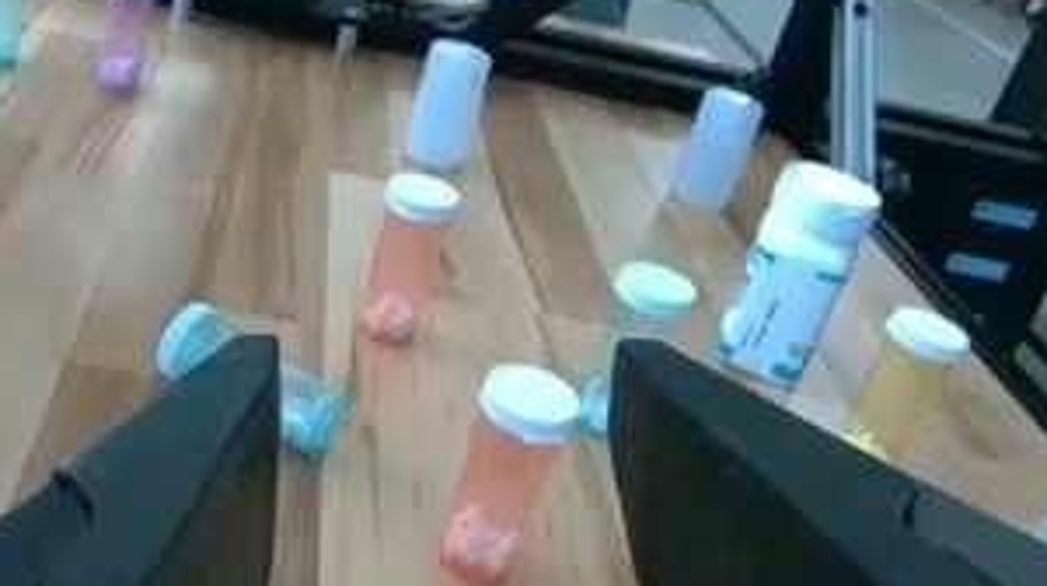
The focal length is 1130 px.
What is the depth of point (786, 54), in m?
0.761
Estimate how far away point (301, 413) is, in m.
0.361
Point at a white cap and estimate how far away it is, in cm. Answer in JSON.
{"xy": [532, 402], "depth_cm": 30.6}
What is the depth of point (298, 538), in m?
0.330
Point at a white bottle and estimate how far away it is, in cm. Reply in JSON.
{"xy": [825, 207], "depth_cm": 44.7}
